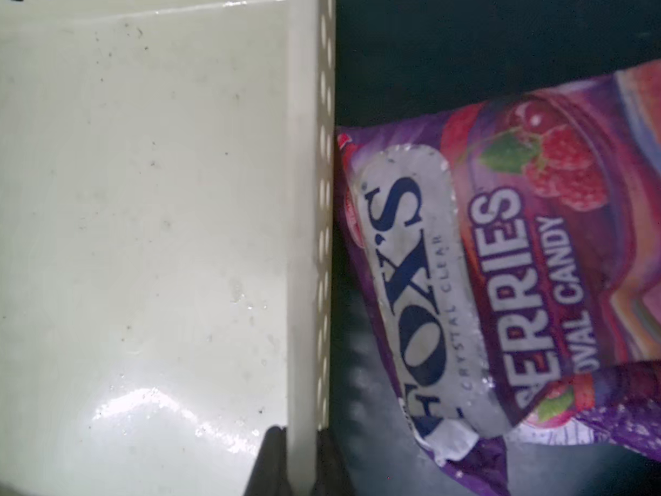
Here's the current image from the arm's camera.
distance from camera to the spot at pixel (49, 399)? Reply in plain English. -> 7.2 inches.
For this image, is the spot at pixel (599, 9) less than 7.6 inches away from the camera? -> Yes
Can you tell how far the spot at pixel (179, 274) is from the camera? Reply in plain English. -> The spot at pixel (179, 274) sits about 6.6 inches away.
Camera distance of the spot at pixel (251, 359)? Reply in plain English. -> It's about 6.6 inches away.
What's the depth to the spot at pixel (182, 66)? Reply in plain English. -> Roughly 6.2 inches from the viewpoint.
